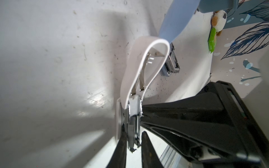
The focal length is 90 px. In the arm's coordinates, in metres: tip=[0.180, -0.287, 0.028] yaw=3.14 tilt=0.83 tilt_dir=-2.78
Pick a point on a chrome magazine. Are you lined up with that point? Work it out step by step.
Chrome magazine: pixel (133, 127)
Where the gripper would land if lowered vertically: (131, 135)
Error right in the picture ≈ 0.003 m
Error up in the picture ≈ 0.006 m
Picture right, in the arm's axes = (cos(yaw), sin(yaw)) = (cos(3.14), sin(3.14)) = (-1.000, 0.002)
Picture up, in the arm's axes = (-sin(yaw), cos(yaw)) = (-0.002, -1.000)
Move = error right × picture right + error up × picture up = 0.003 × (-1.000, 0.002) + 0.006 × (-0.002, -1.000) = (-0.003, -0.006) m
New position = tip + move = (0.180, -0.287) + (-0.003, -0.006) = (0.177, -0.293) m
Distance to move = √((-0.003)² + (-0.006)²) = 0.007 m
Lined up (within 0.02 m)? 0.007 < 0.02, so yes
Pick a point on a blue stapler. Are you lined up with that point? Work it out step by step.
Blue stapler: pixel (173, 29)
Where the gripper would land if lowered vertically: (131, 135)
Error right in the picture ≈ 0.028 m
Error up in the picture ≈ 0.094 m
Picture right, in the arm's axes = (cos(yaw), sin(yaw)) = (cos(3.14), sin(3.14)) = (-1.000, 0.002)
Picture up, in the arm's axes = (-sin(yaw), cos(yaw)) = (-0.002, -1.000)
Move = error right × picture right + error up × picture up = 0.028 × (-1.000, 0.002) + 0.094 × (-0.002, -1.000) = (-0.028, -0.094) m
New position = tip + move = (0.180, -0.287) + (-0.028, -0.094) = (0.152, -0.381) m
Distance to move = √((-0.028)² + (-0.094)²) = 0.098 m
Lined up (within 0.02 m)? 0.098 ≥ 0.02, so no
